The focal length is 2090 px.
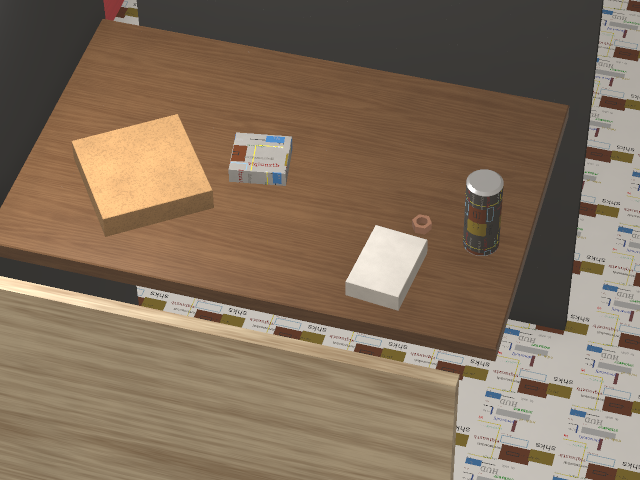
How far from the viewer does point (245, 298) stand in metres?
3.001

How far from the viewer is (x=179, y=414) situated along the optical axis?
2670mm

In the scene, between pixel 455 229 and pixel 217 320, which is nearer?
pixel 455 229

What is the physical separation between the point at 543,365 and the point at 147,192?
1087 mm

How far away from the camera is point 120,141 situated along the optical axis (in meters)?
3.159

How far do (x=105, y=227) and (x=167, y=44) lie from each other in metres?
0.428

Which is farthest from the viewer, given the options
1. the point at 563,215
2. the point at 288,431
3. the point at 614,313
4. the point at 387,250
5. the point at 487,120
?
the point at 614,313

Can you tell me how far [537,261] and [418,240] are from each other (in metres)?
0.839

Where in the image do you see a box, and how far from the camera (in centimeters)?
[260, 159], 314.6 centimeters

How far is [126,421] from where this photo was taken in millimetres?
2715

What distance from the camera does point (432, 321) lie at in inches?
116.56

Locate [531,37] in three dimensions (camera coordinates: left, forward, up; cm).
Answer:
(-34.8, 343.9, 33.4)

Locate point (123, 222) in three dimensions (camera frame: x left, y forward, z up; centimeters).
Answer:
(28.9, 307.0, 2.6)

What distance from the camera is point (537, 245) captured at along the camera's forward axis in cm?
379.3

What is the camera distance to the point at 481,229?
299.8 centimetres

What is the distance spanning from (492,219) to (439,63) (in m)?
0.617

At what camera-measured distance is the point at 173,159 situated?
3132 millimetres

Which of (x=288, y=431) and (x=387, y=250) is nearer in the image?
(x=288, y=431)
